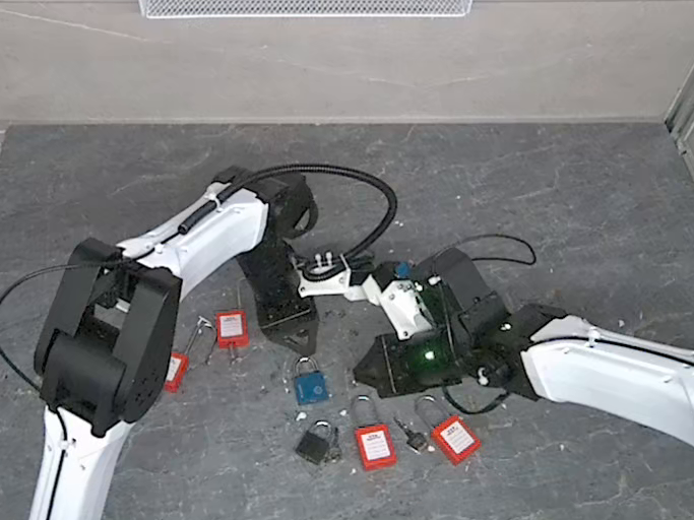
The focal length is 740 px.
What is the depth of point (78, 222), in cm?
111.7
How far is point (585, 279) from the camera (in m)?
1.05
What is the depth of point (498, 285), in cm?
103.9
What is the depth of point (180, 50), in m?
1.17
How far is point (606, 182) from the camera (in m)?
1.16
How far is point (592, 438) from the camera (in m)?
0.90
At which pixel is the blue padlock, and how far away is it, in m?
(312, 386), 0.930 m
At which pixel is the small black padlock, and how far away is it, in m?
(314, 444), 0.892 m
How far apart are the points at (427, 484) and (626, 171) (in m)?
0.62
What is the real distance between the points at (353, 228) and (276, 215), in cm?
35.7
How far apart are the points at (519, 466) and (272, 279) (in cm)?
36.9
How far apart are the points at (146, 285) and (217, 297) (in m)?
0.45
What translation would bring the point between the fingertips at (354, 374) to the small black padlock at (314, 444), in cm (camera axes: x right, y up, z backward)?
-4.7, -8.6, -0.6
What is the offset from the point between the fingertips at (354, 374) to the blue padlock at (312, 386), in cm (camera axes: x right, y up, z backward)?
-4.9, -2.6, -4.4
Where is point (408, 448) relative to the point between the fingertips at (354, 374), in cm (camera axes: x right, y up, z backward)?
6.6, -9.0, -0.3
